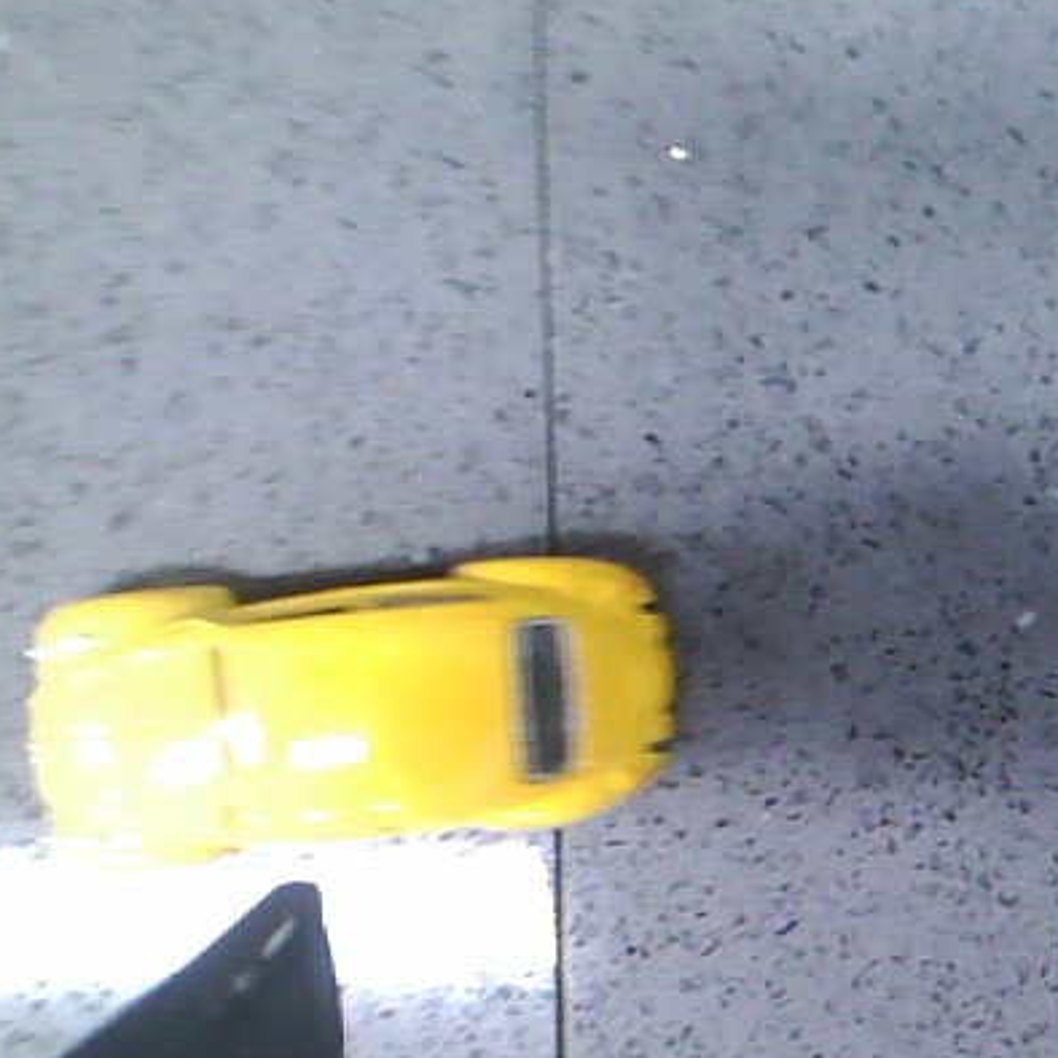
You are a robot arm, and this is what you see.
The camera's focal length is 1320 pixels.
I need the length of the beetle at (353, 699).
A: 18 centimetres
B: 10 centimetres
C: 6 centimetres
-> B: 10 centimetres
